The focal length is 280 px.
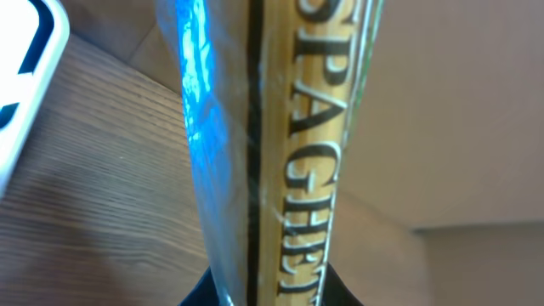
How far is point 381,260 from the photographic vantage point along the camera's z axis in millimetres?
492

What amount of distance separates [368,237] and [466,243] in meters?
0.282

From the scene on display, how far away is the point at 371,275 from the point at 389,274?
64 millimetres

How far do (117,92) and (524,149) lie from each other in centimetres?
46.1

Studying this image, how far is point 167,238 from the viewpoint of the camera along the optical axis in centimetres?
25.0

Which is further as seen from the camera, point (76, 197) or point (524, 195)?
point (524, 195)

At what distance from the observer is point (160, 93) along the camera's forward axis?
287mm

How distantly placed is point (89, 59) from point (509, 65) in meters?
0.370

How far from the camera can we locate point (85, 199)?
0.709ft

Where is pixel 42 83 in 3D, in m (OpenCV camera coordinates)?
(-0.131, -0.039, 0.158)

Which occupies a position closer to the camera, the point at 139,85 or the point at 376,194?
the point at 139,85

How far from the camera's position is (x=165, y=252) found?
24.5cm

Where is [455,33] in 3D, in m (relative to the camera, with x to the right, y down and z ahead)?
(0.146, -0.093, 0.215)

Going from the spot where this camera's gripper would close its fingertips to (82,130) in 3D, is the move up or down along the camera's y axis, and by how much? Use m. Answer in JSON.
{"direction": "up", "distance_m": 0.053}

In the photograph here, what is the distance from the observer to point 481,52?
227 mm

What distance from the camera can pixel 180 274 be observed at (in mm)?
249

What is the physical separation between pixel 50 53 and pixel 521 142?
17.91 inches

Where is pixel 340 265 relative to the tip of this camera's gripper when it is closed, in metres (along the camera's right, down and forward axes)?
(0.106, 0.135, 0.314)

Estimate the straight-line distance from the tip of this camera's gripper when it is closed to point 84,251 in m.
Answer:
0.183

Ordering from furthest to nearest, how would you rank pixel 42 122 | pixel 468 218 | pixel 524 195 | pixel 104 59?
pixel 468 218 > pixel 524 195 > pixel 104 59 > pixel 42 122

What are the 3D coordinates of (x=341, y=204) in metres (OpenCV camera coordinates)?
(0.119, 0.087, 0.457)

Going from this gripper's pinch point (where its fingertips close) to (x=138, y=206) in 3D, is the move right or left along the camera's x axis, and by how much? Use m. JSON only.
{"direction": "left", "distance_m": 0.115}

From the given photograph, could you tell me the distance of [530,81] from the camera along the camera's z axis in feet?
0.803

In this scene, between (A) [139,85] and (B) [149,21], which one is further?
(A) [139,85]

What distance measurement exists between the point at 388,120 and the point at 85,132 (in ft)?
0.993

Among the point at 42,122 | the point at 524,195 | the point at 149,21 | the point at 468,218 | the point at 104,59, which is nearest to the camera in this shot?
the point at 42,122

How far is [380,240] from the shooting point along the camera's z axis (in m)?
0.510
